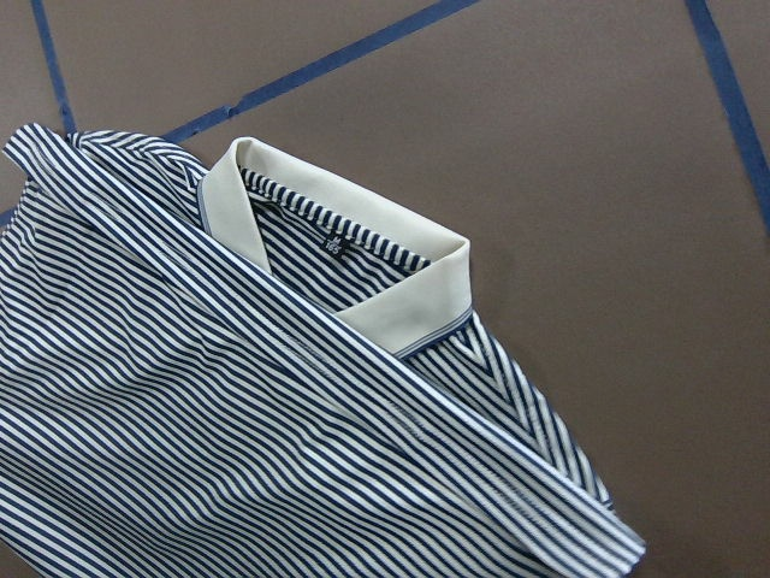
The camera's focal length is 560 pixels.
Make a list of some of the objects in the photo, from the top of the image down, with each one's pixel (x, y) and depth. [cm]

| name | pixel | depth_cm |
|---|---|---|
| blue tape | [314, 68] | 33.8 |
| blue tape | [57, 80] | 39.2 |
| blue tape | [745, 136] | 27.2 |
| striped polo shirt | [262, 361] | 31.0 |

